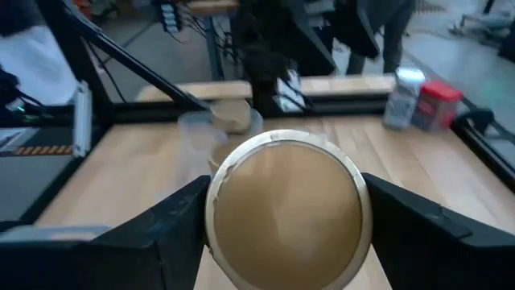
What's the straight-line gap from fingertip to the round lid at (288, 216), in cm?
Looks like 2.1 cm.

